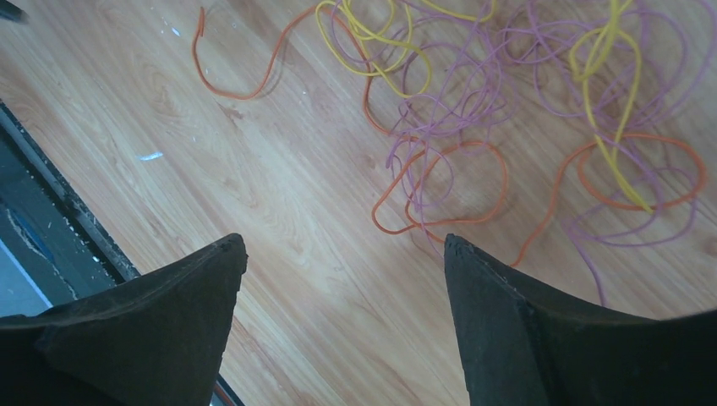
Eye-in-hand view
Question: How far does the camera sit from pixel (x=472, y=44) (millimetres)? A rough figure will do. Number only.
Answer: 195

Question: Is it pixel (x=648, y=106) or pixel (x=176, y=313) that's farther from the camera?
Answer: pixel (x=648, y=106)

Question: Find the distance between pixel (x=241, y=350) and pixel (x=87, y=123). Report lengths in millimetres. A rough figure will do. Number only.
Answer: 251

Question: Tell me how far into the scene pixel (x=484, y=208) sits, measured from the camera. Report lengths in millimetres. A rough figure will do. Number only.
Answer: 215

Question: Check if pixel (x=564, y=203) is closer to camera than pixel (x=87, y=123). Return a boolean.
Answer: True

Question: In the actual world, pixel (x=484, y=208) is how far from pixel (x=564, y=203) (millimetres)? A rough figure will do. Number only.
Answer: 42

